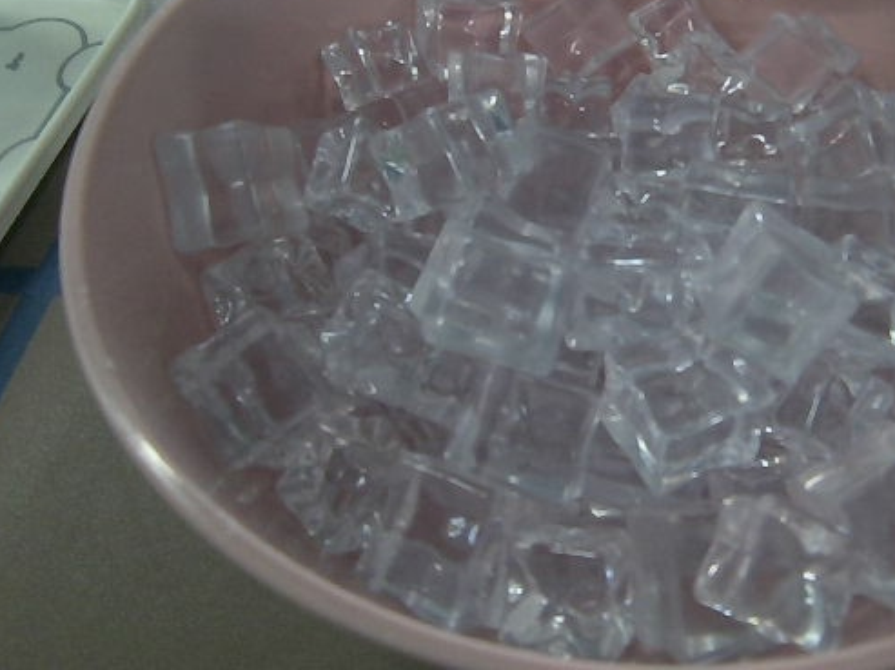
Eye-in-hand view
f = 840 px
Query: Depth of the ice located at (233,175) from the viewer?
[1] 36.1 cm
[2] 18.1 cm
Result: 2
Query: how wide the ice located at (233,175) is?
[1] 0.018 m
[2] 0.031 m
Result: 2
